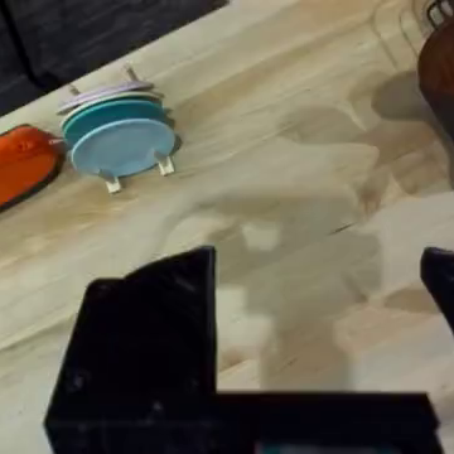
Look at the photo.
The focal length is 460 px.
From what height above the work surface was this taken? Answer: 55 centimetres
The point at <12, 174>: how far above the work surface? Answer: 6 centimetres
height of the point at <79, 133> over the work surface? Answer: 11 centimetres
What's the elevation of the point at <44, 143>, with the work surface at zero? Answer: 6 centimetres
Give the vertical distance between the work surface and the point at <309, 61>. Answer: 0 centimetres
